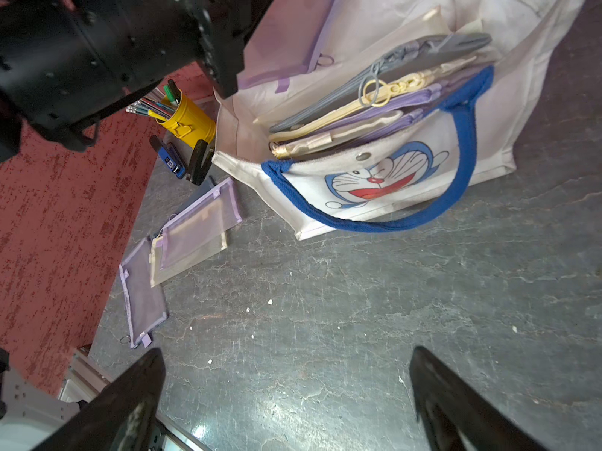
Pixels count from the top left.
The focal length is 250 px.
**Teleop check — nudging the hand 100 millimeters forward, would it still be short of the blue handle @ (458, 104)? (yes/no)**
Yes

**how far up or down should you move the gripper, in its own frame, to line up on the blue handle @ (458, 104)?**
Up: 76 millimeters

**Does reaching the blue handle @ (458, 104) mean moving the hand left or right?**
Right

